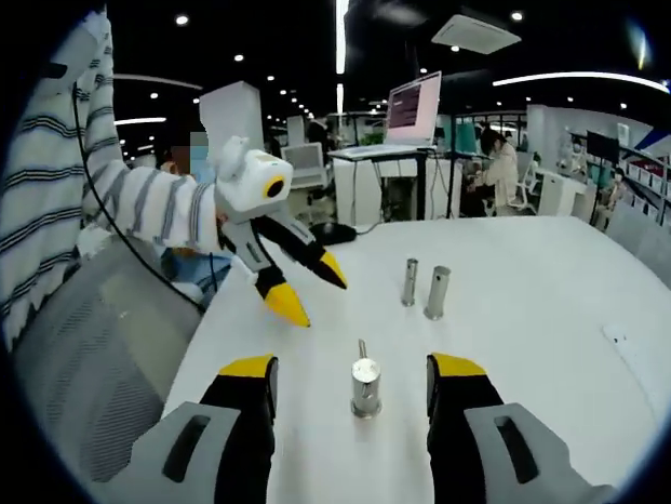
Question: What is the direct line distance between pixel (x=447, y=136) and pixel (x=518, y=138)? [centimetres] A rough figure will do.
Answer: Estimated: 424 cm.

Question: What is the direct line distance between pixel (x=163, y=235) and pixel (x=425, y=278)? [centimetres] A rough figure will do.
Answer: Estimated: 38 cm.

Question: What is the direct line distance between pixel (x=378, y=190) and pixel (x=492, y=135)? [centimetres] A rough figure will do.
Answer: Estimated: 124 cm.

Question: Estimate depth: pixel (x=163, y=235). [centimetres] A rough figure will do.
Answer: I'd estimate 24 cm.

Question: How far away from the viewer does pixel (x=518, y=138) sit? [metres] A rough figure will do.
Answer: The camera is 3.58 m from pixel (x=518, y=138).

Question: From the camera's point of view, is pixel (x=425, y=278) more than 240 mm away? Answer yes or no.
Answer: yes

